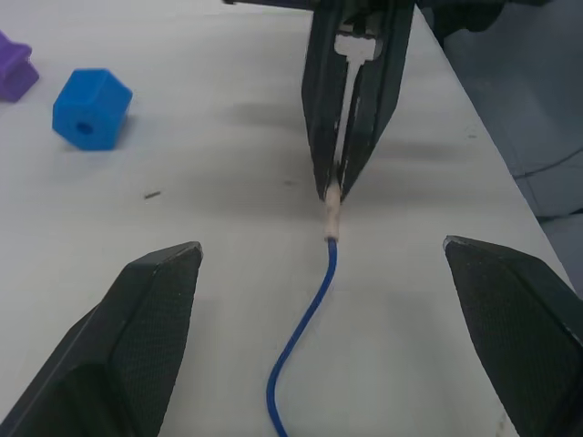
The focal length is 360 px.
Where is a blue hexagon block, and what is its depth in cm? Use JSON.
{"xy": [89, 108], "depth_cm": 16.7}
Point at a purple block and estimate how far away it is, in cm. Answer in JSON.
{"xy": [19, 75], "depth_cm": 21.6}
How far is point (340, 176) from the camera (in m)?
0.126
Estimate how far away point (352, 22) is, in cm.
12.3
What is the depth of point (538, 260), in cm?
7.4
